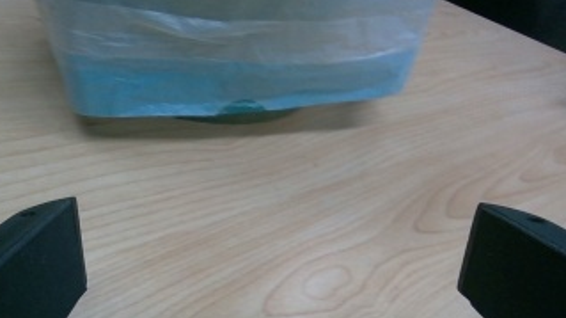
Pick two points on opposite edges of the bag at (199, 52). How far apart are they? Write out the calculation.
Actual size ≈ 18.6 cm
Endpoints: (54, 52), (416, 52)
Apparent size = 416 - 54 = 362 px
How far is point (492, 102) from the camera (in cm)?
33.3
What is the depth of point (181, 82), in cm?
18.2
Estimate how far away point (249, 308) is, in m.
0.14
